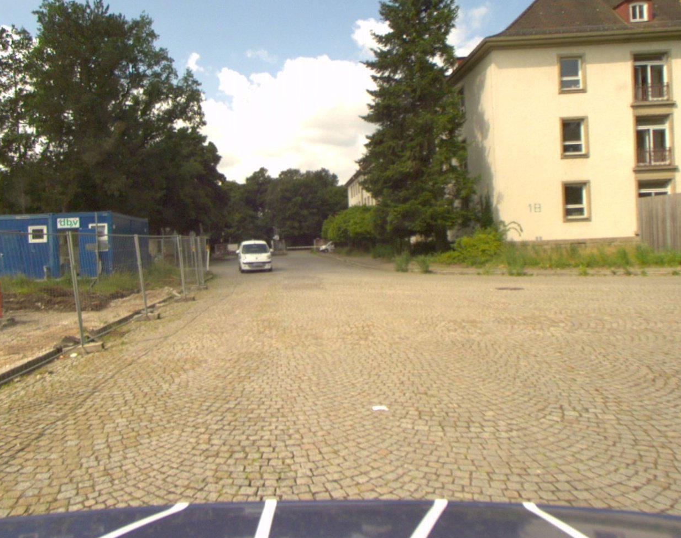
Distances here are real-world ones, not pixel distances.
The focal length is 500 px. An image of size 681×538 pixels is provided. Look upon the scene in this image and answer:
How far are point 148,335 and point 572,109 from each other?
2711 centimetres

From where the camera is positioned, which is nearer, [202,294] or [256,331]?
[256,331]

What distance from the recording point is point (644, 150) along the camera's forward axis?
32.8 metres

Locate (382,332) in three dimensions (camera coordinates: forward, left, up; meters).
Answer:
(8.90, -0.63, -1.08)

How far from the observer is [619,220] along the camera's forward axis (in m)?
29.7

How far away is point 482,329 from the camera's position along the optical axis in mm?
9029

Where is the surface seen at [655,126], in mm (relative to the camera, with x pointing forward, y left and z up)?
(29751, -16737, 7755)

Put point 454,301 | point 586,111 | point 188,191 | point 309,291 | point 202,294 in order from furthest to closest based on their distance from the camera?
point 188,191, point 586,111, point 202,294, point 309,291, point 454,301

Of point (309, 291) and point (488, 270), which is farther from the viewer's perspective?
point (488, 270)

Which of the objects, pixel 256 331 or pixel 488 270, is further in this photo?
pixel 488 270

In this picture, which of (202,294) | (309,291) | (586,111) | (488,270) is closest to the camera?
(309,291)

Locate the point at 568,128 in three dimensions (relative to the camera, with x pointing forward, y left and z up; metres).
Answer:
(32.62, -13.50, 8.63)

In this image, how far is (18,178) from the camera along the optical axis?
35695 millimetres

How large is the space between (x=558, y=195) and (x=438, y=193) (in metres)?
6.52

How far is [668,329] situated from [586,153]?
2302cm

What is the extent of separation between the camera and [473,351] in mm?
7313

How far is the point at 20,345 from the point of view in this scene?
9.73 meters

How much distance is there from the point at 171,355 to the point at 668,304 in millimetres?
10156

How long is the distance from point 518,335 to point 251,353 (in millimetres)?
4260

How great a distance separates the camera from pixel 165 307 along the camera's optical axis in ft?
46.3

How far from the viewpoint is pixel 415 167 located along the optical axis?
28.2 meters

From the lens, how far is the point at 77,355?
750 cm

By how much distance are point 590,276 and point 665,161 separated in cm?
1485
